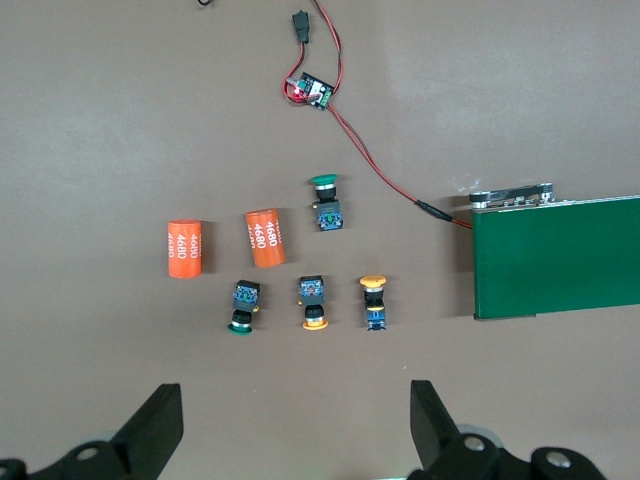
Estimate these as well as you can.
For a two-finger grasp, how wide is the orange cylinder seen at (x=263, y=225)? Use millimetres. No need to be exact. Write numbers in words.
forty-four millimetres
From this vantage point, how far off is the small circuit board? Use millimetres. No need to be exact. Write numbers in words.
five hundred thirty-seven millimetres
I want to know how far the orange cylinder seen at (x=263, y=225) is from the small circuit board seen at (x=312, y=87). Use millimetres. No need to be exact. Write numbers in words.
two hundred four millimetres
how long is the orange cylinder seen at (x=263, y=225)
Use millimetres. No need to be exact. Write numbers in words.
eighty-two millimetres
